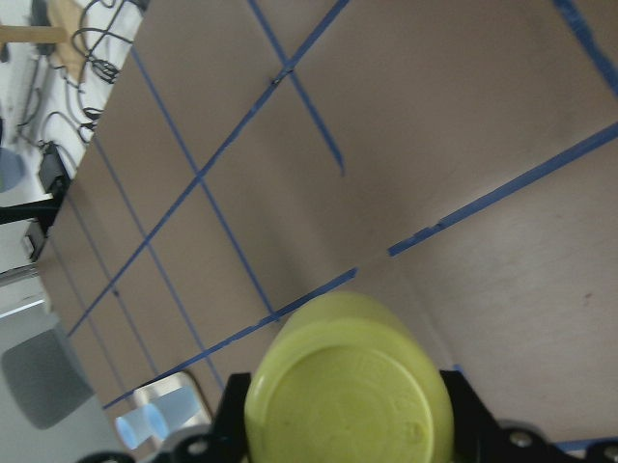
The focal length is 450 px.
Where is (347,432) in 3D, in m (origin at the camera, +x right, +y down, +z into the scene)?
(0.010, 0.056, 0.126)

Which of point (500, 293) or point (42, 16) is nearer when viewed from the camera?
point (500, 293)

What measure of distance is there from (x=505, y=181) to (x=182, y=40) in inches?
18.37

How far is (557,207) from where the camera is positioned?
368 millimetres

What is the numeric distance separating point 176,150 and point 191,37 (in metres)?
0.174

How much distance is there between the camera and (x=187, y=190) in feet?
2.338

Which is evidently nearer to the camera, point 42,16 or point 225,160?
point 225,160

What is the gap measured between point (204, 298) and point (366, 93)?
0.472 m

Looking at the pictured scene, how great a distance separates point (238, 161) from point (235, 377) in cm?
49.1

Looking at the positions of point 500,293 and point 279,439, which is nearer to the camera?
point 279,439

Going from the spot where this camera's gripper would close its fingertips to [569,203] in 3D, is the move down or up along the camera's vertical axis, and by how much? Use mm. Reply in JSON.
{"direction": "up", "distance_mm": 81}

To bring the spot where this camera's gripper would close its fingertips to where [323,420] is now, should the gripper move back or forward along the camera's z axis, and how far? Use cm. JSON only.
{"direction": "back", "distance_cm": 3.4}

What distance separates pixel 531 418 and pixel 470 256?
170 millimetres

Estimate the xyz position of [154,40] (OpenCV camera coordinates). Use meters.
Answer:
(-0.229, -0.281, 0.658)

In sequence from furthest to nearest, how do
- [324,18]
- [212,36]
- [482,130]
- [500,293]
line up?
1. [212,36]
2. [324,18]
3. [500,293]
4. [482,130]

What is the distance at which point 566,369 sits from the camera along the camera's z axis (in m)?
0.401

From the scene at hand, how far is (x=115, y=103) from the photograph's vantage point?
782 mm

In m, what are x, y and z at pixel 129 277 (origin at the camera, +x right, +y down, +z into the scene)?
(-0.381, 0.096, 0.944)

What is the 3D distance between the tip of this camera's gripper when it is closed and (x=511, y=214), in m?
0.294

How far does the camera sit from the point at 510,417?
45.0 centimetres

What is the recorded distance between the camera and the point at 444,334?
47.4cm

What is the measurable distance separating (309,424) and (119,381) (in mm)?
1204

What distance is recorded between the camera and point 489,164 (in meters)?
0.394

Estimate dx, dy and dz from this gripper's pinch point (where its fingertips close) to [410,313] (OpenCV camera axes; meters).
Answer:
(0.098, 0.033, 0.335)

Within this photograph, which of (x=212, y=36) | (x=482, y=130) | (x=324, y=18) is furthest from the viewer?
(x=212, y=36)

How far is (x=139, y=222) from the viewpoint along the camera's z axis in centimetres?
84.6

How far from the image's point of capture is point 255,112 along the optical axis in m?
0.563
